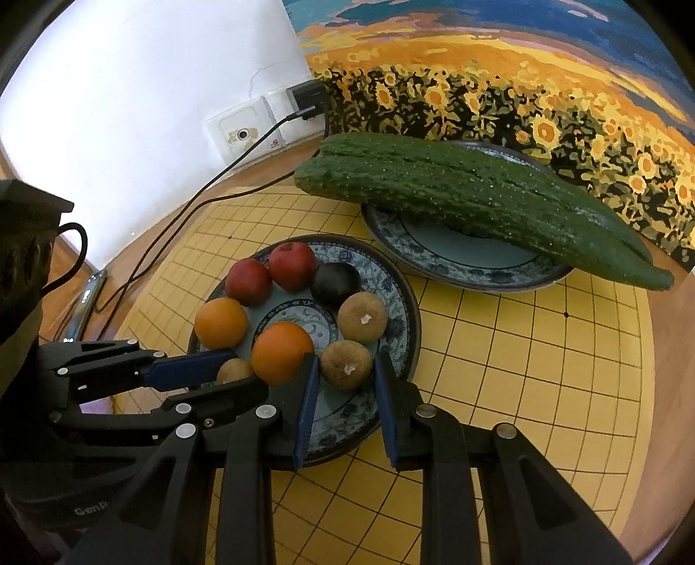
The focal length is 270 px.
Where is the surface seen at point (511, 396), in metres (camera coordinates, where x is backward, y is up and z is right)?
(-0.110, -0.053, 0.083)

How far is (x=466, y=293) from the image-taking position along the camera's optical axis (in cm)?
15.0

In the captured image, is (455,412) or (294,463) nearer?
(294,463)

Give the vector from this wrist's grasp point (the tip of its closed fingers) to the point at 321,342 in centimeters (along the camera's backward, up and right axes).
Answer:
(-2.1, 0.7, -1.6)

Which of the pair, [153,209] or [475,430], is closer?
[475,430]

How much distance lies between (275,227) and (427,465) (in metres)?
0.217

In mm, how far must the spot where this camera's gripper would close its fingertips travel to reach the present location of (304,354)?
26

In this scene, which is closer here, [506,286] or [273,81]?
[506,286]

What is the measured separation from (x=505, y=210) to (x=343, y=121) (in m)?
0.278

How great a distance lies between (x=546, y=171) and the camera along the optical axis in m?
0.167

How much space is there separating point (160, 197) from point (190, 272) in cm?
20.6

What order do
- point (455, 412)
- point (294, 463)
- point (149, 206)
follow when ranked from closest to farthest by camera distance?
point (294, 463), point (455, 412), point (149, 206)

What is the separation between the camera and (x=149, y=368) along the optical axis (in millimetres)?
108

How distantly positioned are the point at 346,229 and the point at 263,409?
156mm

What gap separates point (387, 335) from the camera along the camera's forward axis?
0.460ft

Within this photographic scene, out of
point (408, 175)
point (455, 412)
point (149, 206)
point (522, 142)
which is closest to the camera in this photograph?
point (455, 412)

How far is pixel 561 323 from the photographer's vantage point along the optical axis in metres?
0.121

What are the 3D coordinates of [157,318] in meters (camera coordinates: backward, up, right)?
(-0.206, -0.025, -0.181)

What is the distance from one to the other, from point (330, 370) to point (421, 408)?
0.154 ft

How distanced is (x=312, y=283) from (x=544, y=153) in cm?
23.3

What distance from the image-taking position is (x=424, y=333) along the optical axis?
14.3cm

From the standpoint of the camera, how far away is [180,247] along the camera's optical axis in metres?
0.261

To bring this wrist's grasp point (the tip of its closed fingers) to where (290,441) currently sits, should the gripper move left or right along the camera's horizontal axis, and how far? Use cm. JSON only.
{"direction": "left", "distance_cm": 1.8}

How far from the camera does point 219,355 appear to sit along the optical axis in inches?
5.42

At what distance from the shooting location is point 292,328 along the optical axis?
129mm

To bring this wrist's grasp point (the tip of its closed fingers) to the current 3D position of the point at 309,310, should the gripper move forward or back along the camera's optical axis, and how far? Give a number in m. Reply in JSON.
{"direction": "forward", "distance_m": 0.035}

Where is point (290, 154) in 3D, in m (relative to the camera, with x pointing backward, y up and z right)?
(-0.328, 0.189, -0.079)
